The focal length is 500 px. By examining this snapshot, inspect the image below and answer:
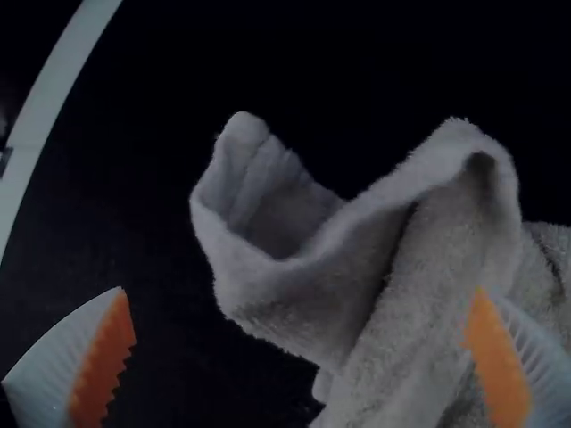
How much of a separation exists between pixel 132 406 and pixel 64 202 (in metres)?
0.20

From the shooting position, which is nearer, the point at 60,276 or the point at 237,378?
the point at 237,378

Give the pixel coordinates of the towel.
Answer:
(401,259)

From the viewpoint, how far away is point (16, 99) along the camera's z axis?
0.63 meters

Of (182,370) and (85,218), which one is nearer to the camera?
(182,370)

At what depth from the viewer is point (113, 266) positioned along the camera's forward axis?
329 millimetres

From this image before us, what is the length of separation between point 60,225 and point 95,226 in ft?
0.20

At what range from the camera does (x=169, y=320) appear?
0.28 metres

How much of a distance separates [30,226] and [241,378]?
0.30 meters

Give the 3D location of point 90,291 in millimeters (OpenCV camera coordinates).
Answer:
(-149, 50, 336)

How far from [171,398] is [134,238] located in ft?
0.38

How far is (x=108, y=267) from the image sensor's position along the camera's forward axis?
33.2 cm

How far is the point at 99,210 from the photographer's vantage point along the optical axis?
359 millimetres

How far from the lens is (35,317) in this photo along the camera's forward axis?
37.2 cm

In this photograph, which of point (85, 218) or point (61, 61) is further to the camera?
point (61, 61)

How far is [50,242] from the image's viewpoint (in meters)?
0.39

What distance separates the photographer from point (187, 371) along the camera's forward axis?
0.27 metres

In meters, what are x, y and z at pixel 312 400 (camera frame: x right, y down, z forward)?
(0.010, 0.085, 0.223)
